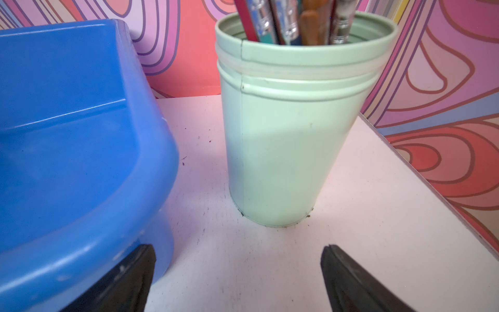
> What side-to-side motion aligns the claw with the storage box located at (x=80, y=135)?
1) left 0.267 m 2) right 0.267 m
1
> How far forward until the jaws are level with the storage box located at (x=80, y=135)?
1) 0.108 m 2) 0.208 m
2
